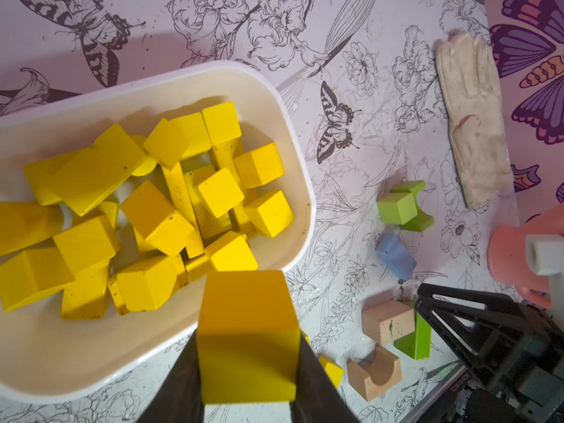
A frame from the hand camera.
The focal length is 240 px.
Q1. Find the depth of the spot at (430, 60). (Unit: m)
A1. Along the camera's viewing axis, the spot at (430, 60) is 0.382m out.

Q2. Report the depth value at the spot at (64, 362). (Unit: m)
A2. The camera sees the spot at (64, 362) at a depth of 0.145m.

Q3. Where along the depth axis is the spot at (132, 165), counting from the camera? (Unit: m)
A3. The distance from the camera to the spot at (132, 165) is 0.158m.

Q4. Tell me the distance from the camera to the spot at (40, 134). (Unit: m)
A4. The depth of the spot at (40, 134) is 0.131m.

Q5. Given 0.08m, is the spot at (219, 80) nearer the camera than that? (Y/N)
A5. N.

